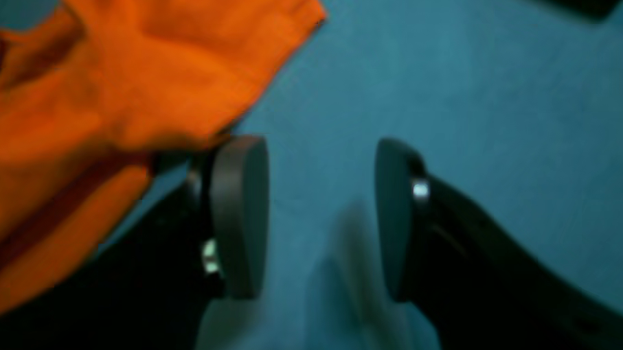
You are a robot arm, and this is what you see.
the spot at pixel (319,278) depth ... 155 mm
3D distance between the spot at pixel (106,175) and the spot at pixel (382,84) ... 170 mm
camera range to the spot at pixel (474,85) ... 140 mm
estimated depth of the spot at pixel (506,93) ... 134 mm
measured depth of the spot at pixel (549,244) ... 119 mm
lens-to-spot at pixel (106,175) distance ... 225 mm
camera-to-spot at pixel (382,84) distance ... 158 mm
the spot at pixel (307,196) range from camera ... 165 mm
